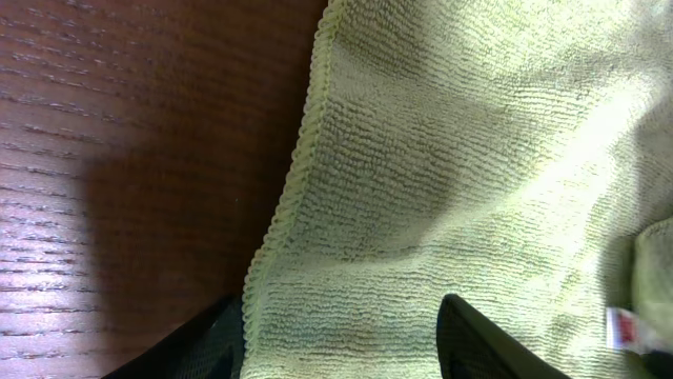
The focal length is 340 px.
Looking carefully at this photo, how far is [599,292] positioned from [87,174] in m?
0.238

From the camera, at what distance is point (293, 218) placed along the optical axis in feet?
0.331

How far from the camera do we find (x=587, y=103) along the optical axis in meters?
0.151

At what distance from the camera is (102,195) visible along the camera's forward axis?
0.081m

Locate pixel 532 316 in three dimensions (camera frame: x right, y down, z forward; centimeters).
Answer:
(9.5, 6.1, 16.5)

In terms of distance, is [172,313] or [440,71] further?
[440,71]

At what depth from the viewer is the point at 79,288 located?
0.083 metres

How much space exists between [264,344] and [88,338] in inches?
1.83

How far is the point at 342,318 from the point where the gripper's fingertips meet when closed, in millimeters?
25

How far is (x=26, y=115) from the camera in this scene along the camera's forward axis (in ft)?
0.236

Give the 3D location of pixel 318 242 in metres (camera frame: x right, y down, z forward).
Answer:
(-0.006, 0.016, 0.107)

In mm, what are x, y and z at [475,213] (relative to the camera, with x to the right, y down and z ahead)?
(54, 9, 135)

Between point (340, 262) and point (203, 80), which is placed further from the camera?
point (340, 262)

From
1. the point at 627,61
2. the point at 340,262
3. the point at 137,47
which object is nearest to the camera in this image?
the point at 137,47

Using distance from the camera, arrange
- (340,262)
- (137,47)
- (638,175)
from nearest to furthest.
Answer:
1. (137,47)
2. (340,262)
3. (638,175)

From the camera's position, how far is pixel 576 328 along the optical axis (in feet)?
0.601

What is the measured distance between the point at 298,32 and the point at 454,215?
8.5cm

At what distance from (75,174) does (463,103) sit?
11.8 centimetres

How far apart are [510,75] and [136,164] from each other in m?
0.128

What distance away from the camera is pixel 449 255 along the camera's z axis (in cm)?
13.4

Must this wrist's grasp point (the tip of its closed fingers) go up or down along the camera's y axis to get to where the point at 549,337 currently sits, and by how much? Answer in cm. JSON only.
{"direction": "down", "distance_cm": 4.2}

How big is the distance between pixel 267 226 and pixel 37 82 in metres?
0.062

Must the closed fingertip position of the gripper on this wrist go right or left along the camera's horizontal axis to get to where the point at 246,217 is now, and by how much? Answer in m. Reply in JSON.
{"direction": "left", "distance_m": 0.025}

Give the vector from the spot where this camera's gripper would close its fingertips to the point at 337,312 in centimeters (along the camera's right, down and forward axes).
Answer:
(0.0, 0.8, 2.1)

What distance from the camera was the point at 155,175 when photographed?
0.085 meters

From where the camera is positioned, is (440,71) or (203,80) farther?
(440,71)

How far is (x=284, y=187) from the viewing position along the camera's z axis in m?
0.099
